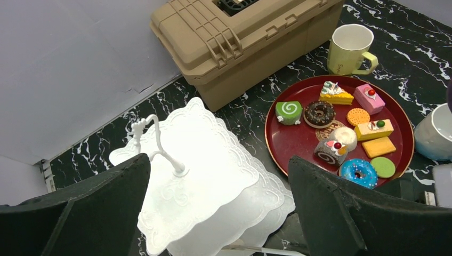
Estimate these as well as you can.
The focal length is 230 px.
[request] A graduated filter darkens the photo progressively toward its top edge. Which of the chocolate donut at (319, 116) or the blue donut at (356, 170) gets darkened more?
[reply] the chocolate donut
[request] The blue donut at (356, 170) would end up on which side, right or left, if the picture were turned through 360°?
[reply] right
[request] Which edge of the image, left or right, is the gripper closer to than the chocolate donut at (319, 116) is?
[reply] left
